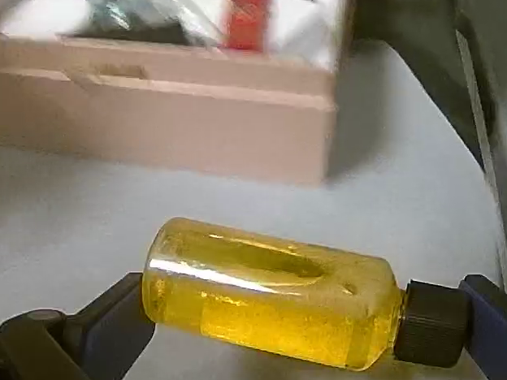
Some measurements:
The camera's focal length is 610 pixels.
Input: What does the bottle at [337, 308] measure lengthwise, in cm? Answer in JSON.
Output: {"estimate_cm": 6.9}
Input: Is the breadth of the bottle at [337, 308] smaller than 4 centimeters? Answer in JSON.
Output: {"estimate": true}
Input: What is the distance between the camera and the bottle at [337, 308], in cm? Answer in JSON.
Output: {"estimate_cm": 12.1}
